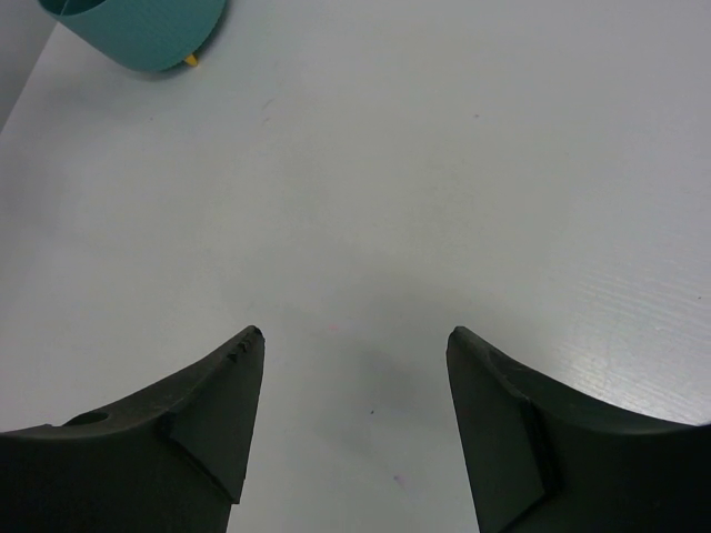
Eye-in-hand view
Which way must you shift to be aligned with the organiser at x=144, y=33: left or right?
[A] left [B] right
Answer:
A
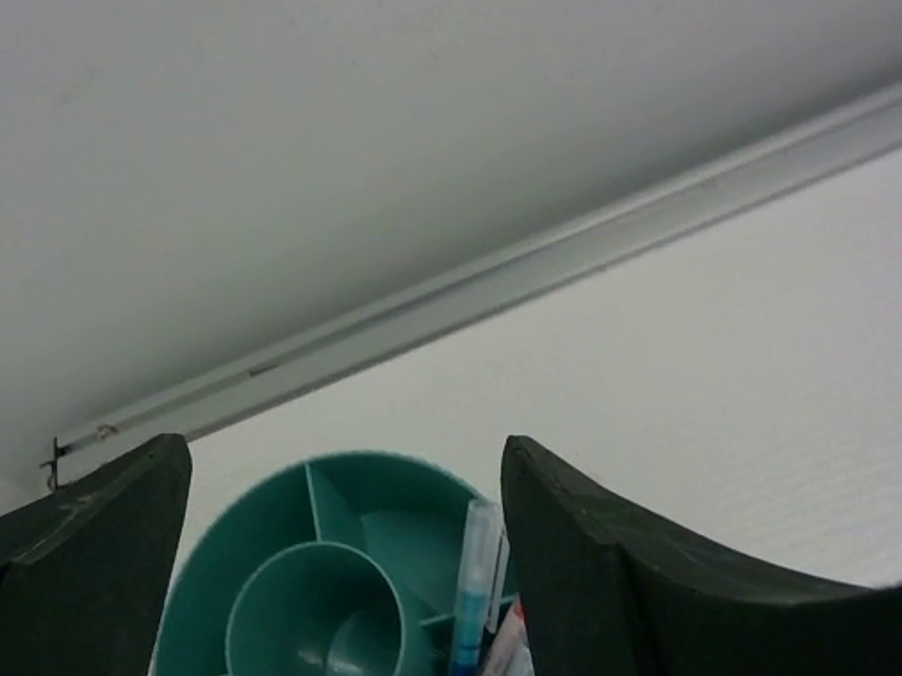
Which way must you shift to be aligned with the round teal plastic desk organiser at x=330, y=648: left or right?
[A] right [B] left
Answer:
B
